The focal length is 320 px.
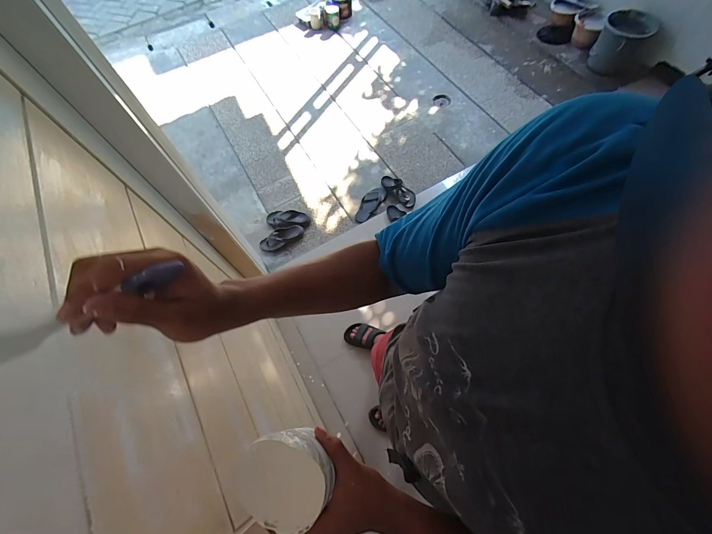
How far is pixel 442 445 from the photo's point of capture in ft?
1.002

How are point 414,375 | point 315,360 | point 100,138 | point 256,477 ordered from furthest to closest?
point 315,360 > point 100,138 > point 256,477 > point 414,375

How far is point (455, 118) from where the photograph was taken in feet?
7.454

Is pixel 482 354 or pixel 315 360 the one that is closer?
pixel 482 354

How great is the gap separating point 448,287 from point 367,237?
166.7 centimetres

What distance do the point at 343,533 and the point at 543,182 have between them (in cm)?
39.9

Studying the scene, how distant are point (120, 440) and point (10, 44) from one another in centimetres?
66.3

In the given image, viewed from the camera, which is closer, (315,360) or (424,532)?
(424,532)

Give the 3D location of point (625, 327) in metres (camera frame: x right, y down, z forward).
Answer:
(0.139, 0.031, 0.164)

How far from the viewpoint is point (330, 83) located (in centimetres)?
257.9

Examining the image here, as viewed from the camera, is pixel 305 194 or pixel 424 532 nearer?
pixel 424 532

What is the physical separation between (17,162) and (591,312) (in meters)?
0.625

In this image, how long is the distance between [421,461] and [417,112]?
2432mm

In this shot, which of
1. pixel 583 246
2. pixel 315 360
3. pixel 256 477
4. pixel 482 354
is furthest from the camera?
pixel 315 360

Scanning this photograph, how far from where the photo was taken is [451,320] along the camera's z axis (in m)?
0.275

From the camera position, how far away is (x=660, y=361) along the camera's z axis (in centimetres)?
15.3

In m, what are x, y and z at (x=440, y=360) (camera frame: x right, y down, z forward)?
(0.076, 0.084, 0.286)

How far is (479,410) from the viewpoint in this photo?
0.243m

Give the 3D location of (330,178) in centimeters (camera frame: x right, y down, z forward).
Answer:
(-17.0, -58.5, 211.0)

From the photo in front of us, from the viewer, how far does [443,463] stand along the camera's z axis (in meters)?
0.307

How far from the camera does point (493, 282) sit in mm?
240

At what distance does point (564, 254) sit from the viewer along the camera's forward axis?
0.654 feet

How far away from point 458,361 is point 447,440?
0.088 meters
